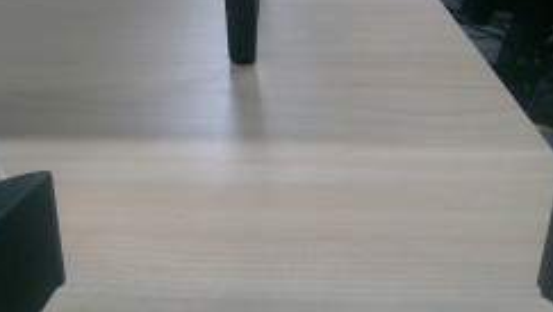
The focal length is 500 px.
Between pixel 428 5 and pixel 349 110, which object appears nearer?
pixel 349 110

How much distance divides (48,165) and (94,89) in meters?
0.05

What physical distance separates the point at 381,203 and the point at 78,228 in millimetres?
82

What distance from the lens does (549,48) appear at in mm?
1090

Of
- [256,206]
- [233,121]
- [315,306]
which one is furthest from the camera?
[233,121]

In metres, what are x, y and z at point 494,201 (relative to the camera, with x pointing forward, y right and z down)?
(0.139, 0.060, 0.012)

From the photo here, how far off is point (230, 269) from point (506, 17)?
119.3 centimetres

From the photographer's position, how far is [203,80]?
7.73 inches

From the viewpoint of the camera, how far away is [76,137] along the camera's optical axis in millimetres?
164

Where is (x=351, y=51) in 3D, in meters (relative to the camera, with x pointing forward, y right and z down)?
(0.217, 0.032, -0.046)

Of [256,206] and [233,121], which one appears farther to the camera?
[233,121]

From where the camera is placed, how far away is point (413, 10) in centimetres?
25.5

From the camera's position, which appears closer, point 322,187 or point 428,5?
point 322,187

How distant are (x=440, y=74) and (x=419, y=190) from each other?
0.245ft

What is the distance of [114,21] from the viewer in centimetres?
24.6

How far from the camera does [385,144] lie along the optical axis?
16.1 centimetres

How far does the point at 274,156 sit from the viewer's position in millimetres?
156

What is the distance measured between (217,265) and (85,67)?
126mm

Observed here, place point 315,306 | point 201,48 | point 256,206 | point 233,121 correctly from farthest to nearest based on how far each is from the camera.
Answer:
point 201,48 > point 233,121 > point 256,206 > point 315,306

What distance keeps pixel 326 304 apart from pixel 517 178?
0.07 m

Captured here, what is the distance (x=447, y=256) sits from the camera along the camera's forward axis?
0.12m

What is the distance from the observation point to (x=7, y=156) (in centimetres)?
15.6

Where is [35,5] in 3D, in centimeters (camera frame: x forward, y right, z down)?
(26.7, -13.4, -8.3)
